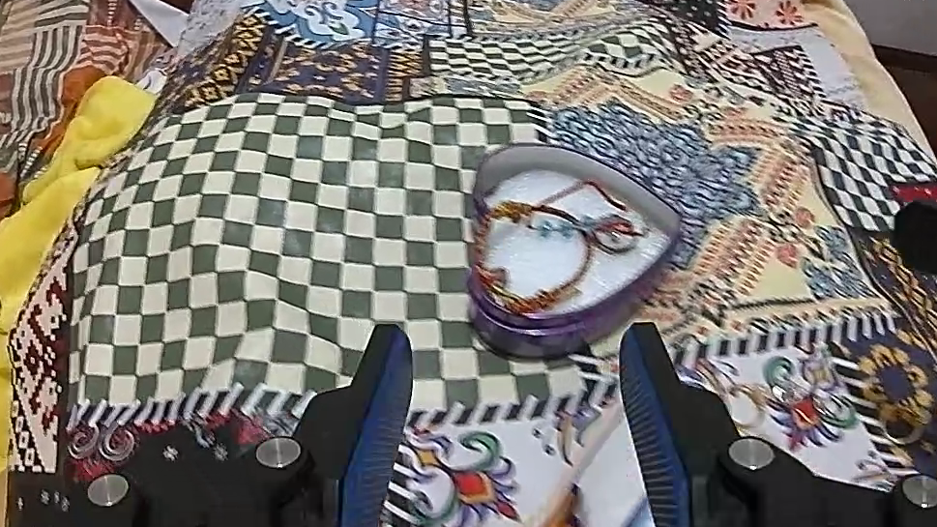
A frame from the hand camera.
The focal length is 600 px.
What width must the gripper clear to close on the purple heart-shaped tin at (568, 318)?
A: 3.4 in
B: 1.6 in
A: 3.4 in
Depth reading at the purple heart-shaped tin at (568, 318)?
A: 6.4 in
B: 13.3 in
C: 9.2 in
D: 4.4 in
C: 9.2 in
